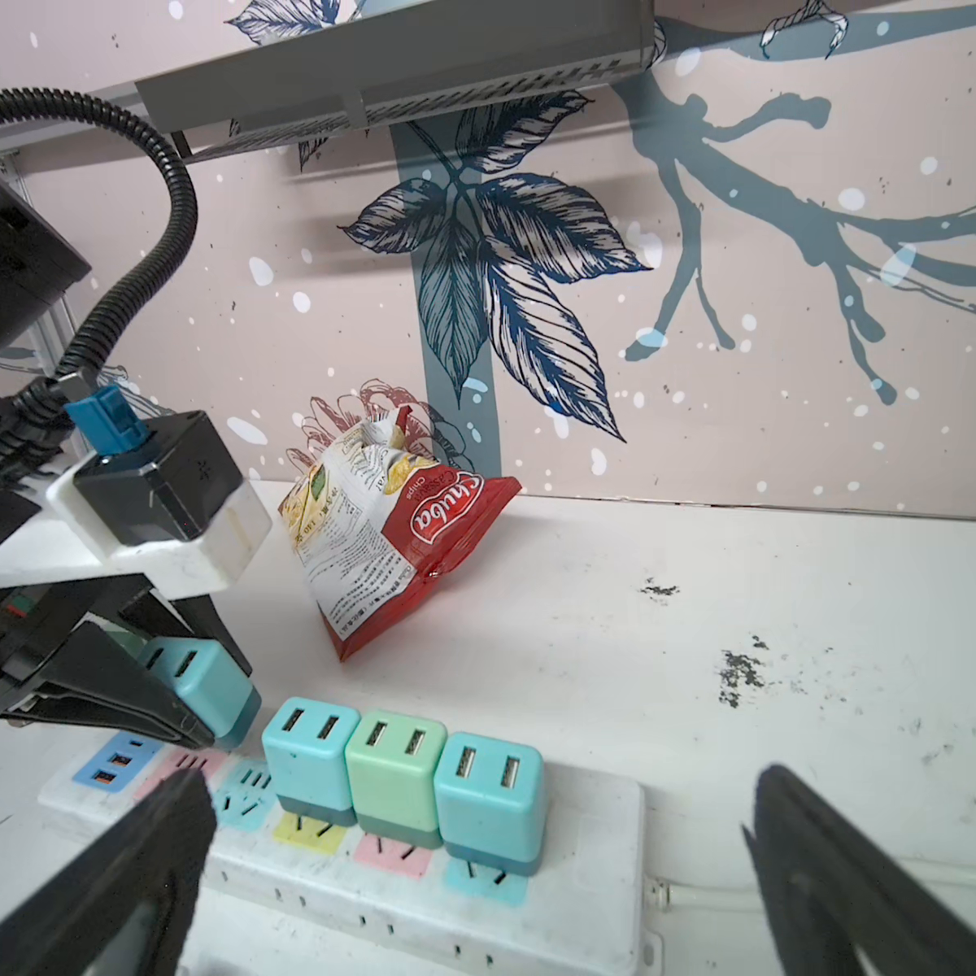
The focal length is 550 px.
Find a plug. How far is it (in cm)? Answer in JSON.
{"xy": [492, 801], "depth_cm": 20.5}
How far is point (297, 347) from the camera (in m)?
0.684
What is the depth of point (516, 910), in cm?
21.3
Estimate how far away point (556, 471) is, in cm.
62.6
